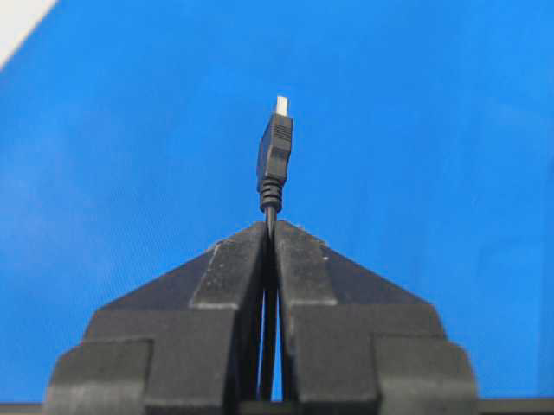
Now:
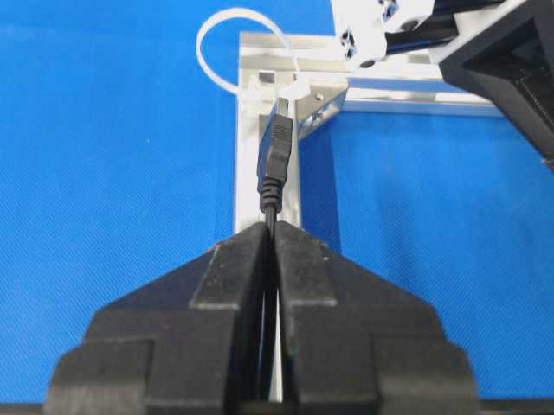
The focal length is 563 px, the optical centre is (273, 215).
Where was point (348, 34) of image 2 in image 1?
out of view
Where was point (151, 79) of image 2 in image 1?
[479, 136]
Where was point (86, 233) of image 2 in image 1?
[417, 281]
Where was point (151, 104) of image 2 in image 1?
[479, 161]
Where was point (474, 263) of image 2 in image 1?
out of view
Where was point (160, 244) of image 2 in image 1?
[490, 312]
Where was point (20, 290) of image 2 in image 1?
hidden
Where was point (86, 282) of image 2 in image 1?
hidden
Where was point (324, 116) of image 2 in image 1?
out of view
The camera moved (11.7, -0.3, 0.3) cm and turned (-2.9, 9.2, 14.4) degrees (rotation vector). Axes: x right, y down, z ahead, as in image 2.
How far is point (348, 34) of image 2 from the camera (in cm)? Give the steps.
Same point in image 1: out of view, so can't triangulate
Depth ≈ 19.2 cm
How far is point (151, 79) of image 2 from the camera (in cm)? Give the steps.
Same point in image 1: (479, 136)
Lens distortion: small
With the camera's turn undone = (479, 136) rotated by (2.9, -9.2, -14.4) degrees = (355, 74)
Disparity in x = 355 - 151 = 204 px
Pixels from centre = 355 - 273 = 82 px
Depth = (focal length · move right - pixels from centre · move ahead) / disparity = (563 · 11.7 - 82 · 0.3) / 204 = (6587.1 - 24.6) / 204 = 6562.5 / 204 = 32.2 cm
